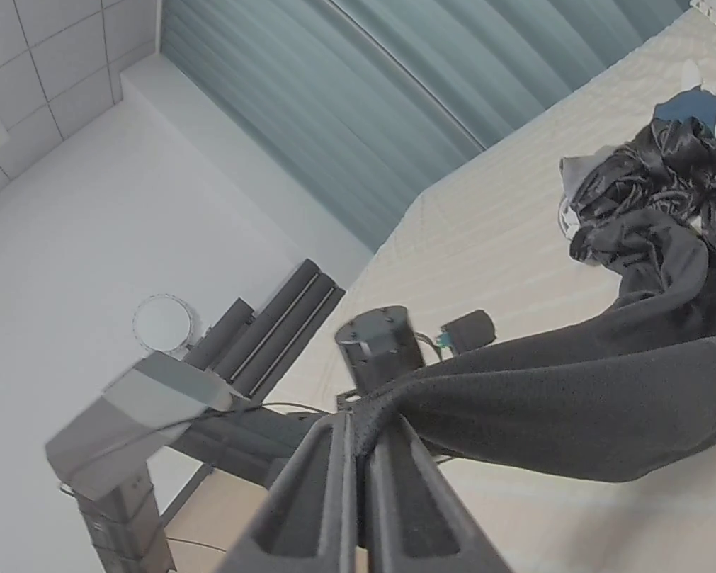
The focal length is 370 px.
1. How far away does pixel (x=87, y=196) sit from the point where this was shot? Roughly is fine. Spell it out.
two hundred sixty-seven centimetres
2. How far off is pixel (x=197, y=227) from whoever took this picture? Roughly is fine. Spell it out.
three hundred six centimetres
3. Measure how far pixel (x=97, y=64) and pixel (x=205, y=86) are from each other. Roughly is fine. Spell it out.
ninety-six centimetres
